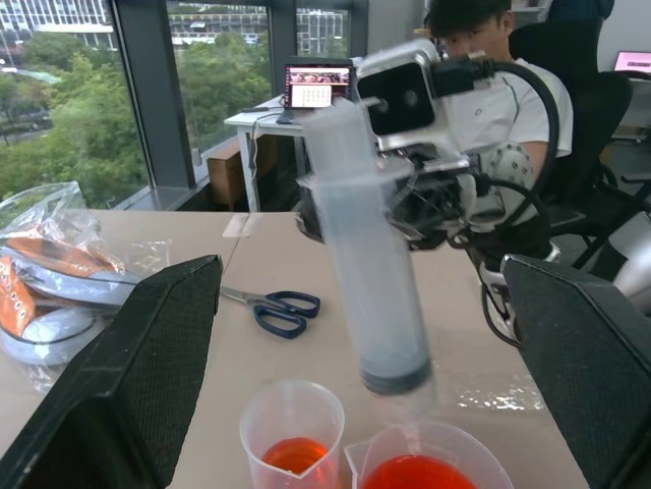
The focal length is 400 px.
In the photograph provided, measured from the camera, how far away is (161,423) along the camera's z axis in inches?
2.58

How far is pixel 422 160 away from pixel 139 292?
19.5cm

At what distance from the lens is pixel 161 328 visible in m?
0.07

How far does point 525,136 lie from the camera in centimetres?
98.6

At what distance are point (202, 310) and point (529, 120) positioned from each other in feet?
3.58

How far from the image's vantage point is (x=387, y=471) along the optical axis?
28.3 centimetres

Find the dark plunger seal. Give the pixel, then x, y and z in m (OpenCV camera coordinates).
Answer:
(396, 382), at (0.038, 0.076, 0.223)

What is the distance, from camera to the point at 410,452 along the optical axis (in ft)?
0.95

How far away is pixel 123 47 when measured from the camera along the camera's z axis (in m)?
1.41

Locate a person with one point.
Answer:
(534, 110)

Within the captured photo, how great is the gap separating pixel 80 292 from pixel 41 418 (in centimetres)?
45.2

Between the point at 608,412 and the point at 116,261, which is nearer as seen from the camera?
the point at 608,412

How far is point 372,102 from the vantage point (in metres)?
0.24

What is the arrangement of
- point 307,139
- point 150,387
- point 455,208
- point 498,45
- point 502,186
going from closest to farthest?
1. point 150,387
2. point 307,139
3. point 455,208
4. point 502,186
5. point 498,45

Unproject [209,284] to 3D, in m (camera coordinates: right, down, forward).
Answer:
(-0.027, 0.009, 0.091)

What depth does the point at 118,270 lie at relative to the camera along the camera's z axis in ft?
1.53

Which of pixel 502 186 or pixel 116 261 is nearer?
pixel 502 186

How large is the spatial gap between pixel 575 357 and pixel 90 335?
0.47 meters

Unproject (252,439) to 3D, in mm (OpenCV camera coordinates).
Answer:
(-56, 144, 296)

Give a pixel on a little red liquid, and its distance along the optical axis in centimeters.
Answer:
(296, 454), 32.3 centimeters
